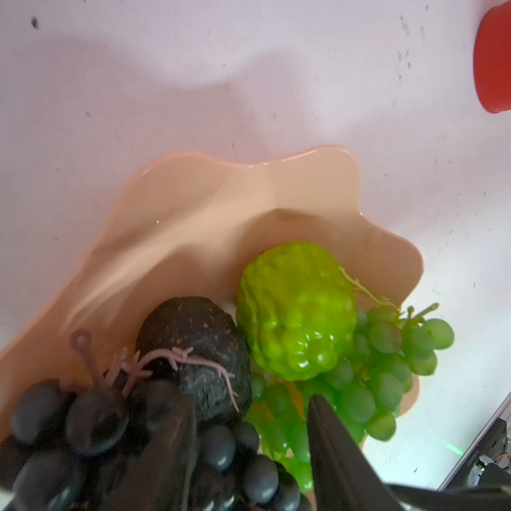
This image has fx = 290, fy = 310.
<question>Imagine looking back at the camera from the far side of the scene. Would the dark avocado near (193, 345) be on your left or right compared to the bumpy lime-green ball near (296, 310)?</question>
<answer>right</answer>
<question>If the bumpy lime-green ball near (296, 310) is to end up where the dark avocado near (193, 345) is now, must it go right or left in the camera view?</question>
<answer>left</answer>
